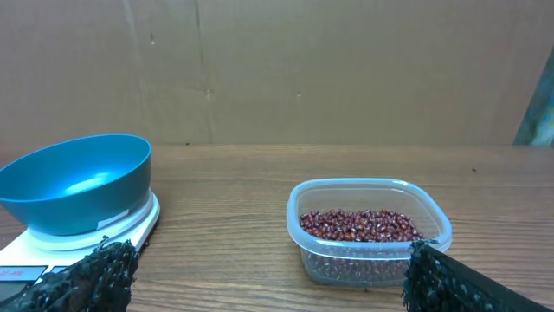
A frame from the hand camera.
Do we move right or left to line up with the scale at pixel x=39, y=254? Tell me briefly.
Easy: left.
Relative to my fingertips, how far to the side is the blue bowl at pixel x=72, y=195? Tell me briefly.
Just about 0.20m left.
Quick check: fingertips to the scale at pixel x=39, y=254, along the approach axis, how far? Tell me briefly.
Around 0.17m to go.
